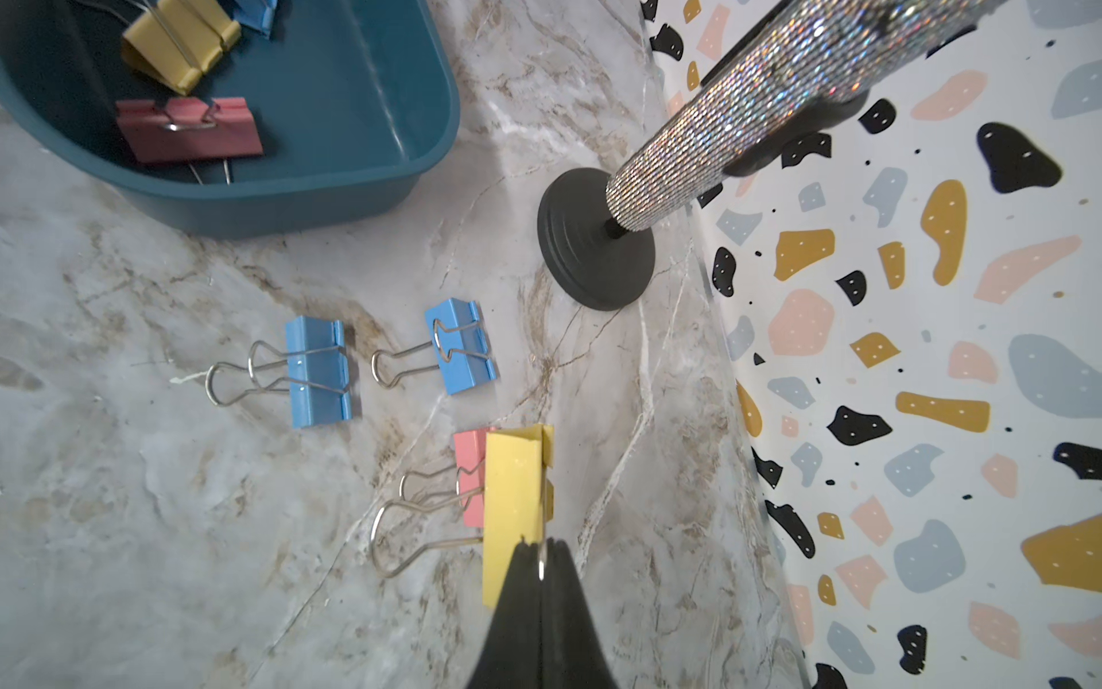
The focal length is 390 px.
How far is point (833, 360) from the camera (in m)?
0.344
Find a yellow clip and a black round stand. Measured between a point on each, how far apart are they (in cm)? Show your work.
Yellow clip: pixel (512, 507), depth ~ 11.5 cm
Black round stand: pixel (596, 238), depth ~ 30.2 cm
Difference across the image ~ 13.1 cm
Depth difference = 30.2 - 11.5 = 18.7 cm
Distance = sqrt(difference across the image**2 + depth difference**2) = sqrt(13.1**2 + 18.7**2) = 22.8 cm
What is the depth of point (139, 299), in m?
0.178
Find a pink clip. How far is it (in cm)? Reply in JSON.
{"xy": [468, 477], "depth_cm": 22.7}
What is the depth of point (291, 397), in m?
0.194
